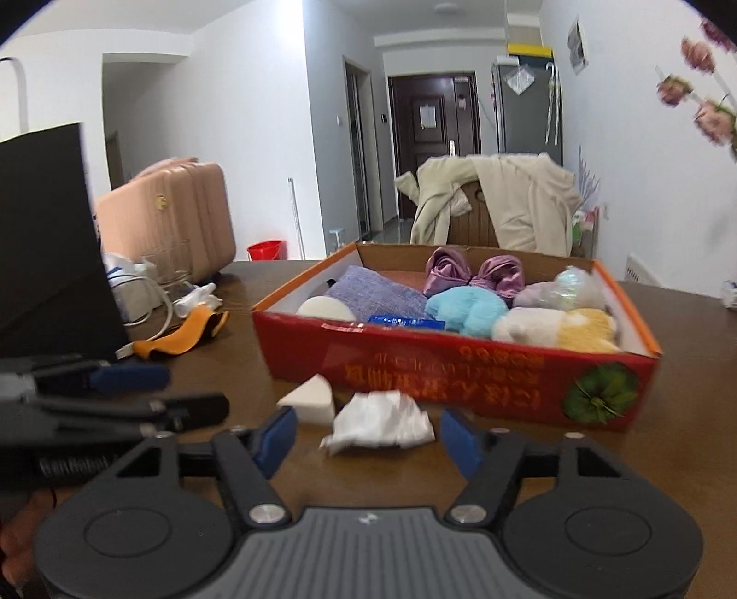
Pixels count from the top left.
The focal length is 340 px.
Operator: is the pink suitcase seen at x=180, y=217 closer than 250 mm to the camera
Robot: no
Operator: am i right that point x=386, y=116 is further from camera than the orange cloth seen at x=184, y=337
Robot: yes
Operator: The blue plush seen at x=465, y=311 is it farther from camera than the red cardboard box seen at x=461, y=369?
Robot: yes
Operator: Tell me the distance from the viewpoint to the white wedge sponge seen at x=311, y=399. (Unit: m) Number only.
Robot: 0.254
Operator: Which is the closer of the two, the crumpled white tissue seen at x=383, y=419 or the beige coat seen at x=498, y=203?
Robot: crumpled white tissue
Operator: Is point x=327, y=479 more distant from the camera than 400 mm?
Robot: no
